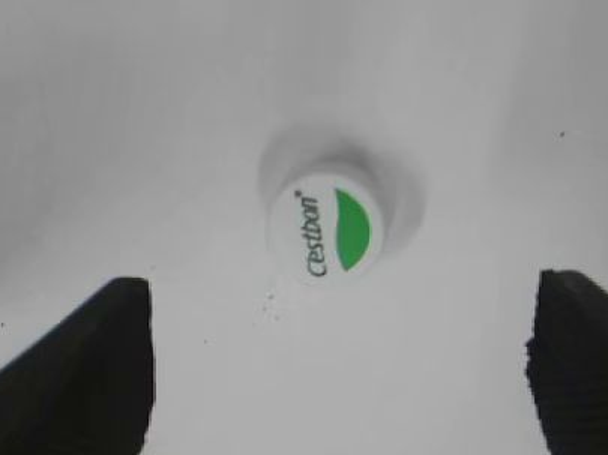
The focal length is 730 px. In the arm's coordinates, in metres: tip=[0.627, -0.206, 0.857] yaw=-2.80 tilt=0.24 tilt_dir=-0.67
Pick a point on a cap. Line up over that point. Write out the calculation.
Cap: at (326, 229)
Going straight down, the gripper lands at: (374, 213)
Gap right in the picture ≈ -0.012 m
Gap up in the picture ≈ -0.005 m
Picture right, in the arm's axes = (cos(yaw), sin(yaw)) = (cos(-2.80), sin(-2.80)) = (-0.942, -0.335)
Picture up, in the arm's axes = (-sin(yaw), cos(yaw)) = (0.335, -0.942)
Move = gap right · picture right + gap up · picture up = -0.012 · (-0.942, -0.335) + (-0.005) · (0.335, -0.942) = (0.010, 0.009) m
Goal = tip + move = (0.627, -0.206) + (0.010, 0.009) = (0.637, -0.197) m
Length of the move = √(0.010² + 0.009²) = 0.013 m
Lined up before moving (within 0.02 m)? 0.013 < 0.02, so yes
